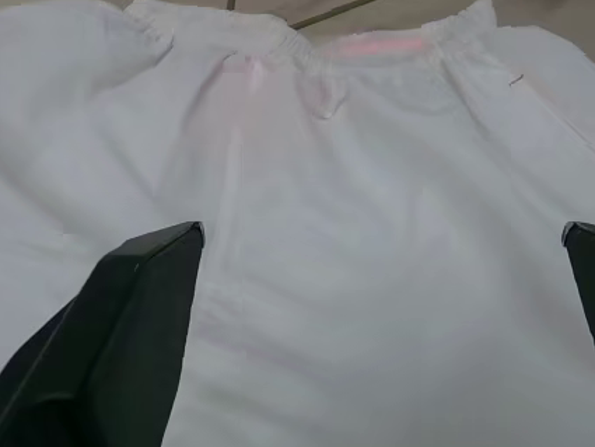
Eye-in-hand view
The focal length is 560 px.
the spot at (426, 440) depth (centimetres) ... 19
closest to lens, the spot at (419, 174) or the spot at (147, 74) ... spot at (419, 174)
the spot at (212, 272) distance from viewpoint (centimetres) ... 24
